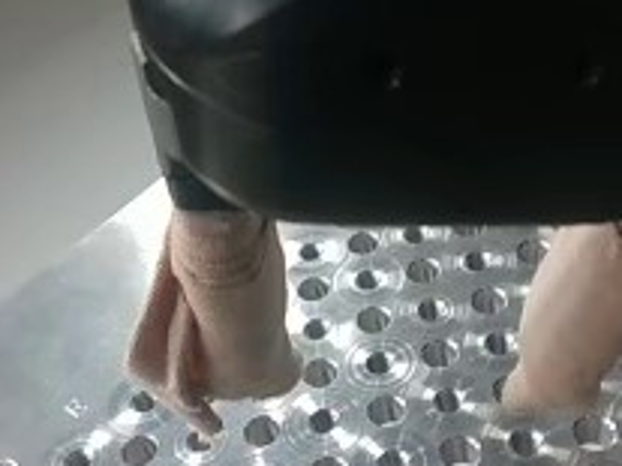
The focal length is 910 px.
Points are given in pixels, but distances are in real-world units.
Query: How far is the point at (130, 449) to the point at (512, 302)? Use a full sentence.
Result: From the point at (130, 449) to the point at (512, 302) it is 96mm.
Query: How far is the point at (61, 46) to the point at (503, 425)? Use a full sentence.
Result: From the point at (61, 46) to the point at (503, 425) it is 1791mm.
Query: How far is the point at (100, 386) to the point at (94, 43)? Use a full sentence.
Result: From the point at (100, 386) to the point at (94, 43) it is 1706mm.
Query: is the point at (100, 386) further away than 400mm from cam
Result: no
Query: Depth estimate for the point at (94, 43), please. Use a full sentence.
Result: The point at (94, 43) is at a depth of 1840mm.
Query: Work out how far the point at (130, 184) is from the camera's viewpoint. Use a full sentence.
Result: The point at (130, 184) sits 1470mm from the camera.
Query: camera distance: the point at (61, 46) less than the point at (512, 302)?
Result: no
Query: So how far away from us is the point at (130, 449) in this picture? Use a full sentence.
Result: From where the picture was taken, the point at (130, 449) is about 206mm away.
